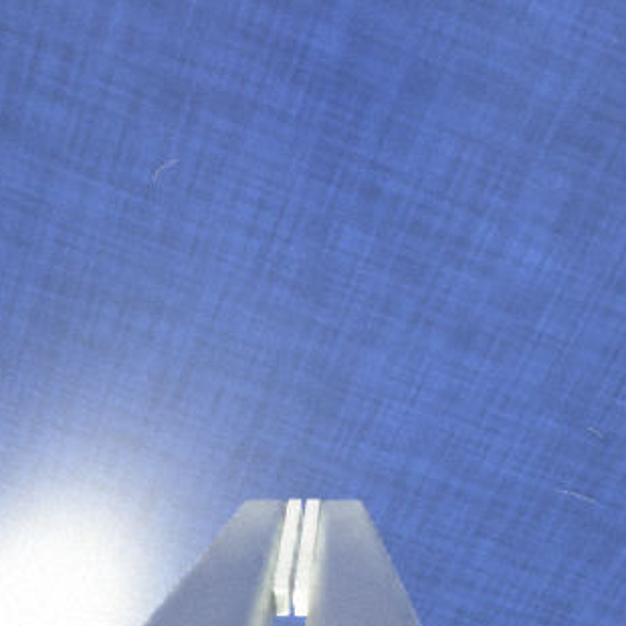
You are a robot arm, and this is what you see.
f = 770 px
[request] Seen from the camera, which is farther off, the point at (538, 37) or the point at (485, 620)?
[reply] The point at (485, 620).
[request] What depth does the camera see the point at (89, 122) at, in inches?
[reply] 8.0 inches.
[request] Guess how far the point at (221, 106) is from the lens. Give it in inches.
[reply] 7.9 inches.
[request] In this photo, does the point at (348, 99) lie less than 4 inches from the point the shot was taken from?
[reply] Nope.
